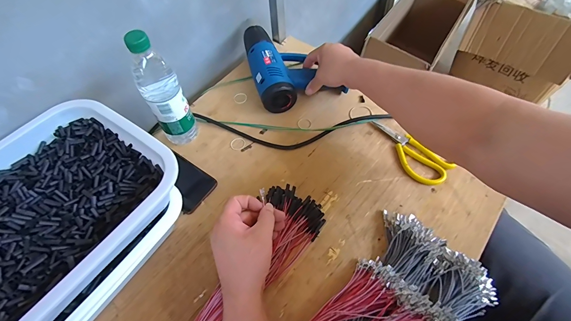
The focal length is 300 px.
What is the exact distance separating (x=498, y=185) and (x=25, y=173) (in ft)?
1.975

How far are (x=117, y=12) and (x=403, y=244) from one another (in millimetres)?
598

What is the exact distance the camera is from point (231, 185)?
538 mm

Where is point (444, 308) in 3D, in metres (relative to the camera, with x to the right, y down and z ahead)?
(0.207, 0.193, 0.389)

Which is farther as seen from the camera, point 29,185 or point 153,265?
point 153,265

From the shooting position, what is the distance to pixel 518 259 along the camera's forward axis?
0.485m

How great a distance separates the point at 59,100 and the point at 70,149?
121 mm

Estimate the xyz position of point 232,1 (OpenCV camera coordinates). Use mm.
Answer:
(-120, -362, 678)

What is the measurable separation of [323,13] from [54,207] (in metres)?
0.951

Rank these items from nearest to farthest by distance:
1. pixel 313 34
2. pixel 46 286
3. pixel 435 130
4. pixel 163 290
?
pixel 46 286 → pixel 435 130 → pixel 163 290 → pixel 313 34

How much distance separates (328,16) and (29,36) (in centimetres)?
87.2

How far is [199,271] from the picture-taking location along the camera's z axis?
0.462m

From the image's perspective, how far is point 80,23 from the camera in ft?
1.550

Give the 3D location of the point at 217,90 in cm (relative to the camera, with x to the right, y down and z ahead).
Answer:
(-15.0, -15.4, 65.9)

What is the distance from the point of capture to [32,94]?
1.510ft

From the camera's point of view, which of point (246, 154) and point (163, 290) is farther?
point (246, 154)

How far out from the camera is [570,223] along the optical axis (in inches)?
10.93

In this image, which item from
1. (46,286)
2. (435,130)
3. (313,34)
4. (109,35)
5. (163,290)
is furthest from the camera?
(313,34)

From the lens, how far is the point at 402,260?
434mm

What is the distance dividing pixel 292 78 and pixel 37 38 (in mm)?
422

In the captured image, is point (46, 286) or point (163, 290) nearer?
point (46, 286)

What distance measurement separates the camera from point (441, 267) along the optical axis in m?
0.431

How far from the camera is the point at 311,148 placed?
57.4cm
